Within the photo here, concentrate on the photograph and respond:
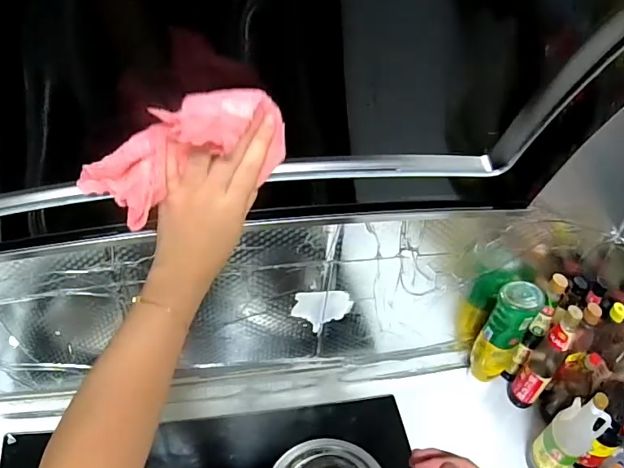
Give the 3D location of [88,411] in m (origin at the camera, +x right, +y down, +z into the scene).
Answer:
(-0.160, 0.127, 0.320)

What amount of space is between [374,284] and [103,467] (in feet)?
1.800

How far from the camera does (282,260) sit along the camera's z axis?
71.9 centimetres

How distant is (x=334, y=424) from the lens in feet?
3.466

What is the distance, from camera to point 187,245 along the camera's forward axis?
418mm

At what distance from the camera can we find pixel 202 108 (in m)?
0.344

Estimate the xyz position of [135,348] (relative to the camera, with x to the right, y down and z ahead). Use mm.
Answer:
(-136, 88, 363)

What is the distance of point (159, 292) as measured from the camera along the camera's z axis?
0.412 m

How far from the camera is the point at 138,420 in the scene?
1.103 ft

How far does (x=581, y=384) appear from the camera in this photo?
848mm

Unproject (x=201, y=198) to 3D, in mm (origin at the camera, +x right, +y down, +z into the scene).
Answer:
(-91, -30, 411)

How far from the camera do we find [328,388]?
89.7 cm

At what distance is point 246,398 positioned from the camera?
0.863 metres
